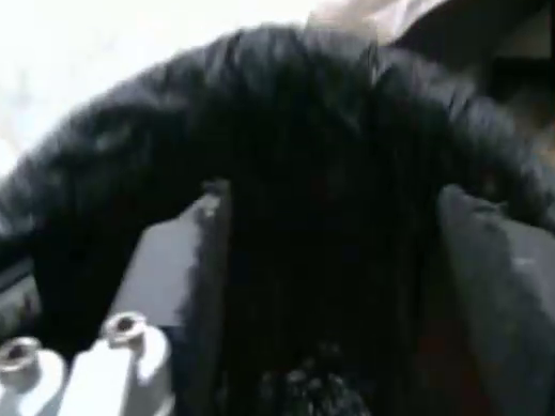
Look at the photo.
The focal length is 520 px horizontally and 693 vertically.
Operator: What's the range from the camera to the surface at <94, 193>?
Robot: 20.3 centimeters
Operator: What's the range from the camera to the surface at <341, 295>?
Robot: 25.9 centimeters
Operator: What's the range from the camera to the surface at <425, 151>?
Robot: 19.6 centimeters
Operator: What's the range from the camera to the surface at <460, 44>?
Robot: 90.4 centimeters
